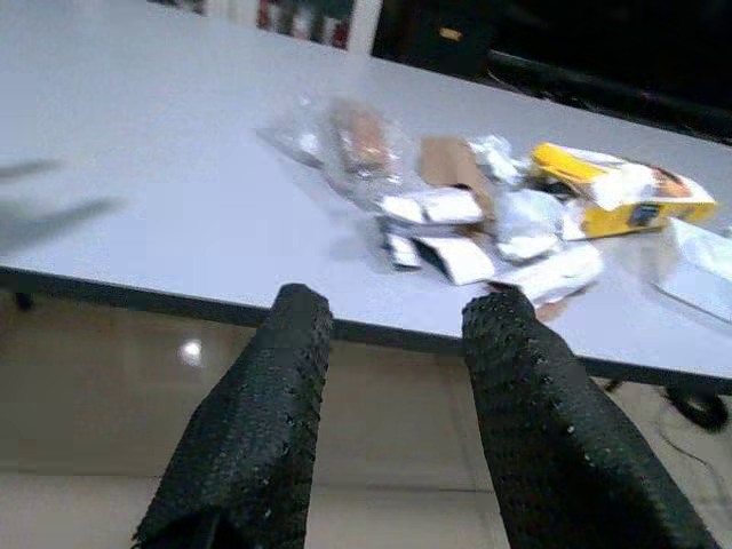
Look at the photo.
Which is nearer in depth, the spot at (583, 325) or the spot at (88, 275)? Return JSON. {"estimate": "spot at (88, 275)"}
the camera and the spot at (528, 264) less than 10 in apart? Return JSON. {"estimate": false}
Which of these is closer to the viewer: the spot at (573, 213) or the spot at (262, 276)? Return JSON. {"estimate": "spot at (262, 276)"}
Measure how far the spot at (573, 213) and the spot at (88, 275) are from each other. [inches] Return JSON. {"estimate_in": 14.7}
